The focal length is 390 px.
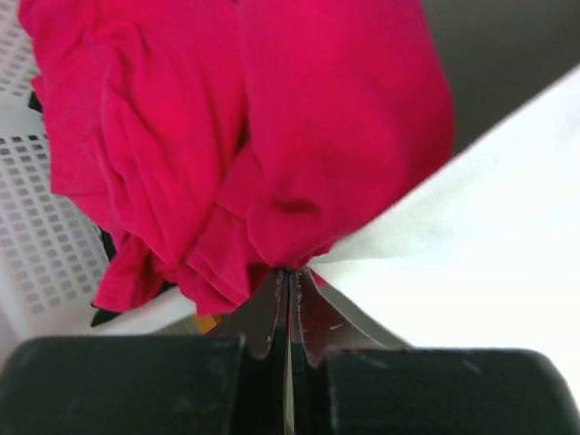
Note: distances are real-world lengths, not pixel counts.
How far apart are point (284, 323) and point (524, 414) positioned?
2.39 inches

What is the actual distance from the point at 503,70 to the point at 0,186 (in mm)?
398

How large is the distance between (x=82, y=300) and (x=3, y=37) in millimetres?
221

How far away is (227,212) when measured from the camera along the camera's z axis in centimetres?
20.2

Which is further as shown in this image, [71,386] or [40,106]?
[40,106]

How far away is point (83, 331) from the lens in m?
0.33

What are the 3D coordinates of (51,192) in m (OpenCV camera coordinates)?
(-0.215, -0.022, 0.343)

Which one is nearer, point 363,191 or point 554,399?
point 554,399

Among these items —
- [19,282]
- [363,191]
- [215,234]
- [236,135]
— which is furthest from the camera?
[19,282]

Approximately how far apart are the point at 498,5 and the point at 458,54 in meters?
0.03

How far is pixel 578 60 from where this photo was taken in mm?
209

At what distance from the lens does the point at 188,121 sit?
0.778 ft

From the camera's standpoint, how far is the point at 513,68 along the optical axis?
0.22 meters

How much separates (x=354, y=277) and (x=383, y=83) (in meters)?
0.08

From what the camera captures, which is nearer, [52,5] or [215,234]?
[215,234]

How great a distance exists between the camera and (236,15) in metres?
0.23

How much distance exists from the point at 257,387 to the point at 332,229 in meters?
0.11

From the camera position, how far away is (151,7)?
25.8 centimetres

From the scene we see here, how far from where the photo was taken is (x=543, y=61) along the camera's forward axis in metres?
0.21

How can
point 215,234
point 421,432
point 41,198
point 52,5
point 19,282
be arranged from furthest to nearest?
point 41,198 > point 19,282 > point 52,5 > point 215,234 > point 421,432

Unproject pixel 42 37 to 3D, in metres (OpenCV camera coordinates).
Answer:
(-0.184, -0.134, 0.283)

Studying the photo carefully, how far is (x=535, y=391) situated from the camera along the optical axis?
31 mm

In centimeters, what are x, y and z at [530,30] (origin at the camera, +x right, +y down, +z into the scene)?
(13.5, -10.5, 21.5)
